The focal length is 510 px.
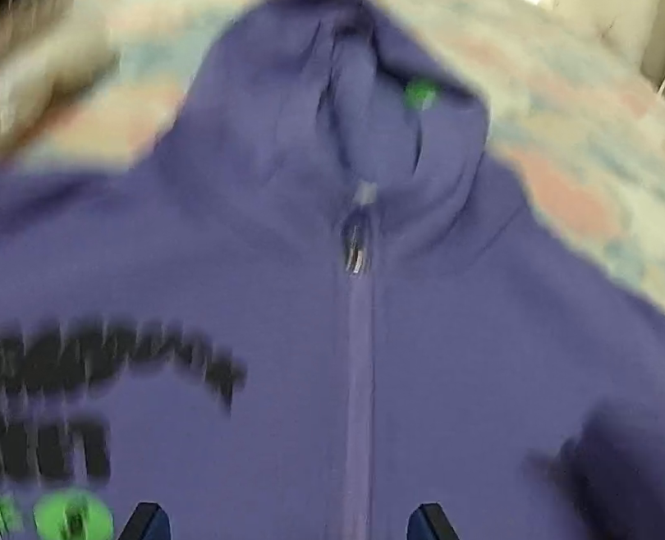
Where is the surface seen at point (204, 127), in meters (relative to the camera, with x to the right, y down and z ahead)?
(-0.065, -0.078, 0.257)

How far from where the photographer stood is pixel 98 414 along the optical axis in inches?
6.33

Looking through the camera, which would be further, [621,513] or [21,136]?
[21,136]

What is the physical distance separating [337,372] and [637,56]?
1162 mm

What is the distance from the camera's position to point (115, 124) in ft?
1.009

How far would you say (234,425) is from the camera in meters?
0.168

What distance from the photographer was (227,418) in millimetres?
170

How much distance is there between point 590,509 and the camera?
0.580 feet

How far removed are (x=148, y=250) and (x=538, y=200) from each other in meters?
0.268

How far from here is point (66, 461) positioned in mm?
147

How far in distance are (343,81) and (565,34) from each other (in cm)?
67.7

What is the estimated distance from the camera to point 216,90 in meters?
0.295

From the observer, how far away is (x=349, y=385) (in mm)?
190

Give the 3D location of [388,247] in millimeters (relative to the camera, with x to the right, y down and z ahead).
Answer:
(28, -12, 257)

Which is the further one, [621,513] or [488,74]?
[488,74]

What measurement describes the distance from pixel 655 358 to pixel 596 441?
10.5 centimetres

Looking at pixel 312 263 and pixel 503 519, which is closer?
pixel 503 519

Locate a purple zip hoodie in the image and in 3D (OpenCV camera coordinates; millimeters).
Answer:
[286,357], at (-18, 33, 193)

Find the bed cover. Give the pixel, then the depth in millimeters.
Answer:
[655, 217], 397 millimeters
